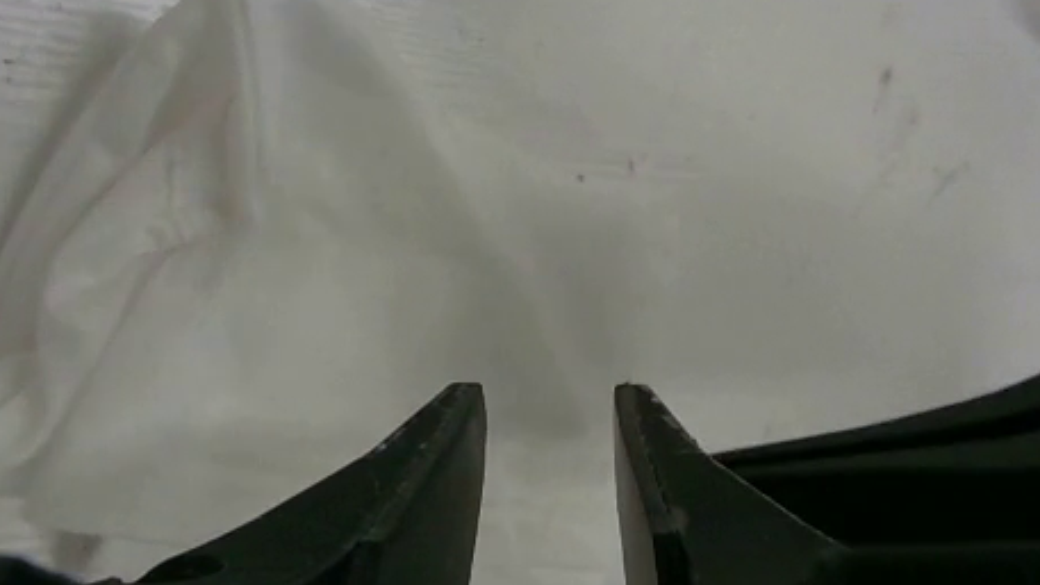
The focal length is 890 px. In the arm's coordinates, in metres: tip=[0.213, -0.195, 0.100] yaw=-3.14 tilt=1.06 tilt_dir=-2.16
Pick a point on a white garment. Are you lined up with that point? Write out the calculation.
White garment: at (251, 292)
Where the gripper would land if lowered straight down: (289, 358)
Error right in the picture: about -0.009 m
Error up in the picture: about 0.016 m
Picture right, in the arm's axes = (cos(yaw), sin(yaw)) = (cos(-3.14), sin(-3.14)) = (-1.000, -0.002)
Picture up, in the arm's axes = (-sin(yaw), cos(yaw)) = (0.002, -1.000)
Move = error right * picture right + error up * picture up = -0.009 * (-1.000, -0.002) + 0.016 * (0.002, -1.000) = (0.009, -0.016) m
Target = tip + move = (0.213, -0.195) + (0.009, -0.016) = (0.222, -0.211) m
Distance to move = sqrt(0.009^2 + (-0.016)^2) = 0.018 m
Lined up (within 0.02 m)? 0.018 < 0.02, so yes
